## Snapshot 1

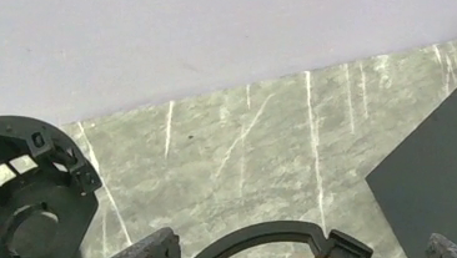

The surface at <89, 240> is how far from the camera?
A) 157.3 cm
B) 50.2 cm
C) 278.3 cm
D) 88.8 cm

B) 50.2 cm

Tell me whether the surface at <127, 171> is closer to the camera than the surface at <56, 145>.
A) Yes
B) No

B) No

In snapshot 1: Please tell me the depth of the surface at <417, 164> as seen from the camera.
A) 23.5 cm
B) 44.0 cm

B) 44.0 cm

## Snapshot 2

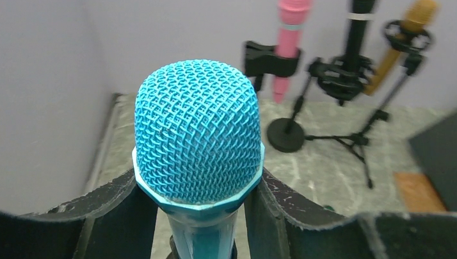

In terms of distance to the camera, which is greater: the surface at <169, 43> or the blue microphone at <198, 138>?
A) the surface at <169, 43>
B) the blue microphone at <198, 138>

A) the surface at <169, 43>

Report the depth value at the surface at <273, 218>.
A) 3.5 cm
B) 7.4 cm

B) 7.4 cm

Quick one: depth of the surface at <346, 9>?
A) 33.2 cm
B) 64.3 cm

B) 64.3 cm

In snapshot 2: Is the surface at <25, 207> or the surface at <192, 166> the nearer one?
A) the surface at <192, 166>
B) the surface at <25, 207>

A) the surface at <192, 166>

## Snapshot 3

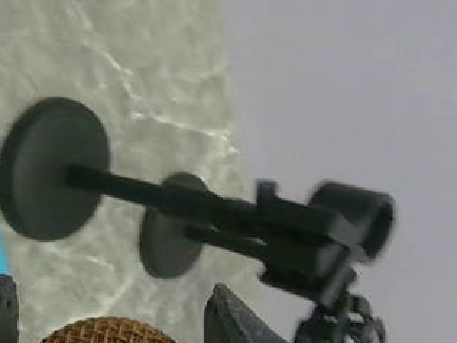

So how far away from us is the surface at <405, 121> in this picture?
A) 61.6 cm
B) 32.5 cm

A) 61.6 cm

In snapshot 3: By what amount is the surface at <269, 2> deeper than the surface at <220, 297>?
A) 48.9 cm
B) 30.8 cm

A) 48.9 cm

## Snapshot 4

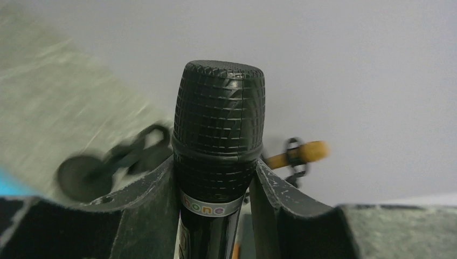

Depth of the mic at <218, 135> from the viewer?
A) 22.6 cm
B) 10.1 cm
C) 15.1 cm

B) 10.1 cm

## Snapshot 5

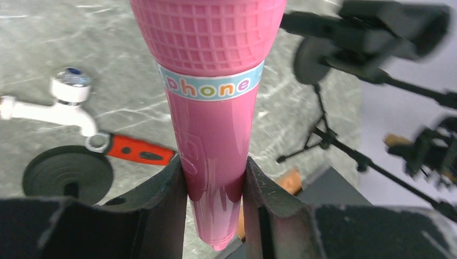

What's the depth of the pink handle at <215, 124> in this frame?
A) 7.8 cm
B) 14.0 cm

A) 7.8 cm

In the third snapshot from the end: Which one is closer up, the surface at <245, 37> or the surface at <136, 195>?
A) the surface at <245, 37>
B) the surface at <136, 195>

B) the surface at <136, 195>

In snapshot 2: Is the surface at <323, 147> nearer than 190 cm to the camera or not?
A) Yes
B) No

A) Yes

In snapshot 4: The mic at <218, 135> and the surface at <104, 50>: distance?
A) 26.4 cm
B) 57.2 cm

B) 57.2 cm

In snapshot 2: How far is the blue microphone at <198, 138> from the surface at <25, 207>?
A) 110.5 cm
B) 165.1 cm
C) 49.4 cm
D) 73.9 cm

C) 49.4 cm

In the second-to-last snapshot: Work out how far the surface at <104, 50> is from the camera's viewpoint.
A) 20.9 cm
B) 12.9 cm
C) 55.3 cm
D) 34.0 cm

C) 55.3 cm

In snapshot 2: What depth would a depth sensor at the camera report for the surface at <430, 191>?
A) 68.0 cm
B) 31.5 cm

A) 68.0 cm

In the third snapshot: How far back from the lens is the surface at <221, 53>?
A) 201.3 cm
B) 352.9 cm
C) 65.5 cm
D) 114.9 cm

C) 65.5 cm

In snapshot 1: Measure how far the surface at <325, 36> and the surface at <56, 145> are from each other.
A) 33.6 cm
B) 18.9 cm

A) 33.6 cm

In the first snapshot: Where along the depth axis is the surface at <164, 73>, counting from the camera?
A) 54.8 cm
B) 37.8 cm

A) 54.8 cm

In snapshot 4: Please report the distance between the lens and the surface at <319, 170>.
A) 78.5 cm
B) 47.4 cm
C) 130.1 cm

A) 78.5 cm

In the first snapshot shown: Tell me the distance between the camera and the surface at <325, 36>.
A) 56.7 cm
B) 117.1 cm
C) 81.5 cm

A) 56.7 cm

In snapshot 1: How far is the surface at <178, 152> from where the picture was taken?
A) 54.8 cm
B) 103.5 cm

A) 54.8 cm

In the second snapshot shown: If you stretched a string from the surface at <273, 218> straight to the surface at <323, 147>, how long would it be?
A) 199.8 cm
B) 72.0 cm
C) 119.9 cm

B) 72.0 cm

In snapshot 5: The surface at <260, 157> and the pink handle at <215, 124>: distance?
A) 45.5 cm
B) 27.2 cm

A) 45.5 cm

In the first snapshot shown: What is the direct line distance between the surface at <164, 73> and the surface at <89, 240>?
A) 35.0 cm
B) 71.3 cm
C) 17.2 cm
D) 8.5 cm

C) 17.2 cm

